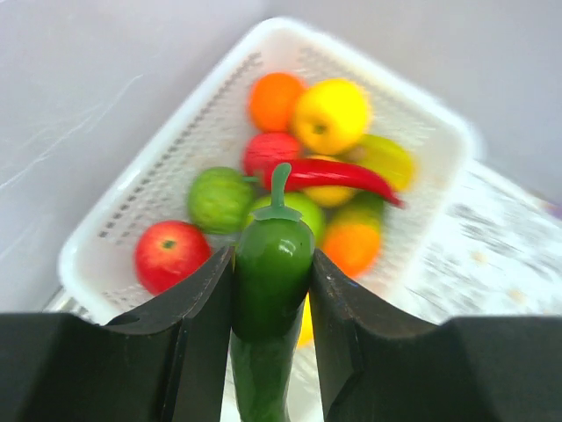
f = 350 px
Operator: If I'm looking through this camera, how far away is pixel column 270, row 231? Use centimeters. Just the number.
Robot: 12.1
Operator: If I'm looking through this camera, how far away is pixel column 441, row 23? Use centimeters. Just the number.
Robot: 34.1
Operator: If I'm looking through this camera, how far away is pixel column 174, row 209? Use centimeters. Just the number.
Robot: 39.6
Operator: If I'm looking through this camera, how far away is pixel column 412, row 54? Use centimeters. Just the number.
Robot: 39.0
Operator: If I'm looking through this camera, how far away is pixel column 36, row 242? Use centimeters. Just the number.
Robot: 34.2
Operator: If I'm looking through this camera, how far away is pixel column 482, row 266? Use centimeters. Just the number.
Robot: 40.8
